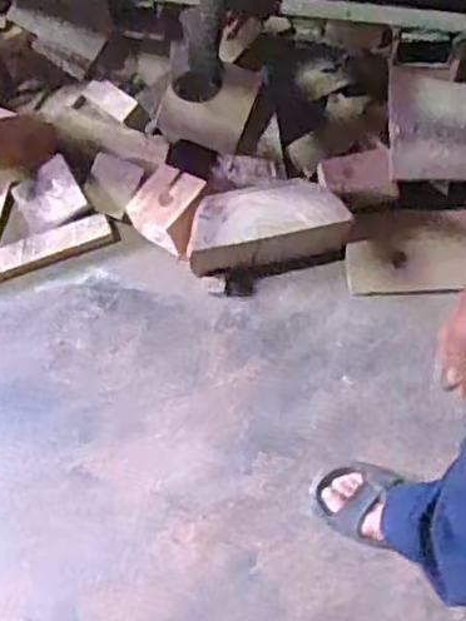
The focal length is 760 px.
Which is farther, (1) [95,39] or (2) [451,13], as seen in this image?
(1) [95,39]

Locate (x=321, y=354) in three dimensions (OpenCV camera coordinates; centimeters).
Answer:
(15.4, 7.6, 137.8)

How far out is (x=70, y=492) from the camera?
1.258m

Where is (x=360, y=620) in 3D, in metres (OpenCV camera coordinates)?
(0.186, 0.457, 1.210)

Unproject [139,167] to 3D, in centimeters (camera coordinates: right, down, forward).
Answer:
(-17.7, -27.2, 142.2)

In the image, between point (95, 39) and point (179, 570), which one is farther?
point (95, 39)

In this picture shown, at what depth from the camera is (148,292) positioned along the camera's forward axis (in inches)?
54.27

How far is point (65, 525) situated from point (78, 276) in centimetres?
42.6

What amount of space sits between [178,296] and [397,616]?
61.1cm

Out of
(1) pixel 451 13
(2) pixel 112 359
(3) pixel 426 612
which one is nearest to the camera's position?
(1) pixel 451 13

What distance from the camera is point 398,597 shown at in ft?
3.999

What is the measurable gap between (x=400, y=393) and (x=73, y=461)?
0.563 metres

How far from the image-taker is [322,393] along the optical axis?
4.447 ft

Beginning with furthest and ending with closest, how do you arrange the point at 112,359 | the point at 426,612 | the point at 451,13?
the point at 112,359 → the point at 426,612 → the point at 451,13

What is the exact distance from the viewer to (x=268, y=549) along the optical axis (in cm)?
124.1

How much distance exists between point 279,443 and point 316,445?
6.0cm

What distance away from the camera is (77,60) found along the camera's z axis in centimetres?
143.5

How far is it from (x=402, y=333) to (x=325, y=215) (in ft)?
0.834

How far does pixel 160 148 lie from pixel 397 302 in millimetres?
521

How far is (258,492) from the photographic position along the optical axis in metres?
1.267

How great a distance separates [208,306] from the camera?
1384 mm

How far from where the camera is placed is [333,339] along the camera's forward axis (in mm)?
1386
